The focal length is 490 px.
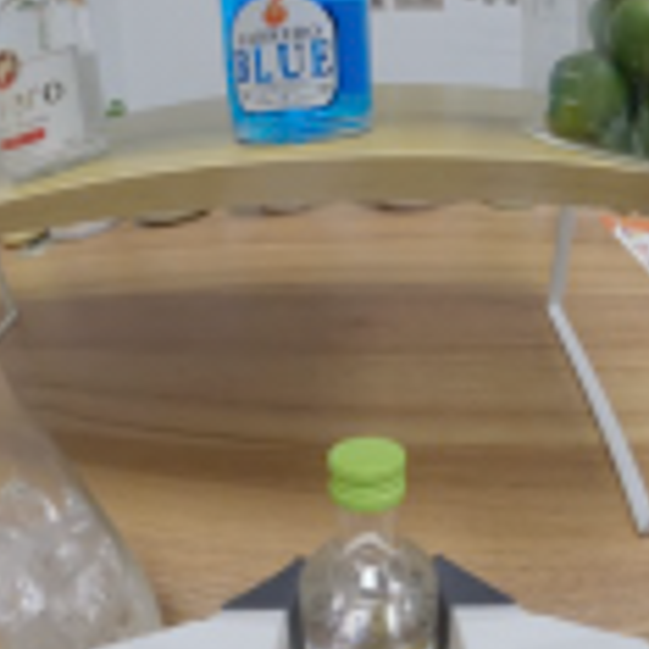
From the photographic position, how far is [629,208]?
97mm

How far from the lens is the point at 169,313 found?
0.374m

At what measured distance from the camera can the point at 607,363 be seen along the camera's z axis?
275 millimetres

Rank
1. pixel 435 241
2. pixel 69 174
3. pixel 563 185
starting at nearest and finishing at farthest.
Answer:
1. pixel 563 185
2. pixel 69 174
3. pixel 435 241

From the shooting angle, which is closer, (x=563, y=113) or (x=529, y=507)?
(x=563, y=113)

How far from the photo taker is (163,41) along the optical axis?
167.4 centimetres

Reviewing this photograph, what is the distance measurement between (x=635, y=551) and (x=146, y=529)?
222mm

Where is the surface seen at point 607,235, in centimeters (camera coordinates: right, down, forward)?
(30.0, -9.6, 44.9)

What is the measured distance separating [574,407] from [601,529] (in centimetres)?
8.5

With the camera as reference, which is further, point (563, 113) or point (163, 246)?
point (163, 246)

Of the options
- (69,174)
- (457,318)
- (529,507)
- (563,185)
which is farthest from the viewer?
(457,318)

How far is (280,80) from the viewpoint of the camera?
105mm

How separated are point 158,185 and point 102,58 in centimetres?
200.1

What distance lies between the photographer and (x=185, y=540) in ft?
0.648

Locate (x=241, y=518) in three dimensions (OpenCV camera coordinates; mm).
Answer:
(-39, 88, 207)

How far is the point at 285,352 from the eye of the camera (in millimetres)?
317

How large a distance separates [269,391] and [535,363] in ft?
0.543

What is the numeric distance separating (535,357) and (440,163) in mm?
226

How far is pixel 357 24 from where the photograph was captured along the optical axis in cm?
10.5

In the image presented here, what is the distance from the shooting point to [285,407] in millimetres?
271

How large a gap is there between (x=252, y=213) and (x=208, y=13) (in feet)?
5.142

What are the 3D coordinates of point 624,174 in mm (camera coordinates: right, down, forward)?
(69, -35, 93)

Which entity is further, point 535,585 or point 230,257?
point 230,257
